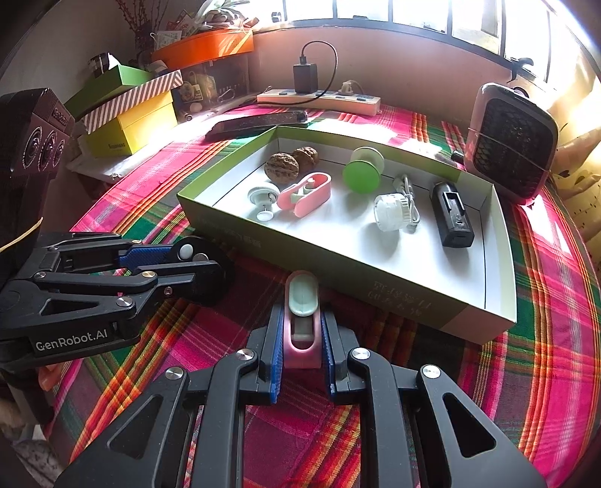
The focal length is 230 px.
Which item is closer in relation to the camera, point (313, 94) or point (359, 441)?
point (359, 441)

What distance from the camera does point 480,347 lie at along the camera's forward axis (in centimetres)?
10.4

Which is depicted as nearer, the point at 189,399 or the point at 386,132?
the point at 189,399

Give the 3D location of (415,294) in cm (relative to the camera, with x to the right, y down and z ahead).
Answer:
(5.7, 2.5, 10.3)

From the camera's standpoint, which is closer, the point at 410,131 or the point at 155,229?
the point at 155,229

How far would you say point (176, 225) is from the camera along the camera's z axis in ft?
0.63

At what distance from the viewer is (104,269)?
0.11 m

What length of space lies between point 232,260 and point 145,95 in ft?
1.34

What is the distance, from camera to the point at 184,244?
0.456 ft

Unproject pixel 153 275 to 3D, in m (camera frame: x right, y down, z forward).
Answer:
(-0.070, 0.015, 0.094)

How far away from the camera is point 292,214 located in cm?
18.8

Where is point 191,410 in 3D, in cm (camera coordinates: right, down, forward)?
(-3.8, 5.8, 5.9)

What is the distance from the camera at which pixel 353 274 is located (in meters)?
0.12

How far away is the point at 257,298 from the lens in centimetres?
14.2

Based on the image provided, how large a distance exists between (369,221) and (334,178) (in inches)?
2.57

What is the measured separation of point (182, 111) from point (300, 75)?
1.065 feet

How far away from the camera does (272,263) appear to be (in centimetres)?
15.8

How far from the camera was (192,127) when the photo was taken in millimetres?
390

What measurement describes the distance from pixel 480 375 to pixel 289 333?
123 mm

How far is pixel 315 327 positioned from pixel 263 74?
703 mm

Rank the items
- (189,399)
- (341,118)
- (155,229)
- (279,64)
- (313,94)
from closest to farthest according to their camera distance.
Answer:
(189,399), (155,229), (341,118), (313,94), (279,64)

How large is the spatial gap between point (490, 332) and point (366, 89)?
57.0 centimetres

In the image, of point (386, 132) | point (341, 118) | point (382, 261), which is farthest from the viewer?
point (341, 118)
